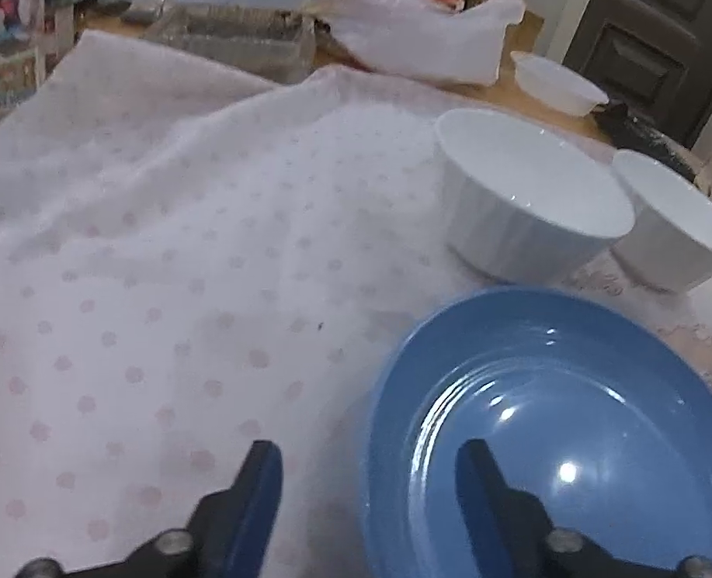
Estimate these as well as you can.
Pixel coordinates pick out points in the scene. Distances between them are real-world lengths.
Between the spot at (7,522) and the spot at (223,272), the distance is 5.5 in.
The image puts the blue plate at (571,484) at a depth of 6.4 in.
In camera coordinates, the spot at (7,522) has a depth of 4.3 in.
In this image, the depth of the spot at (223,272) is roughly 8.2 in.
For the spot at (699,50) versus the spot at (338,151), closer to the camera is the spot at (338,151).
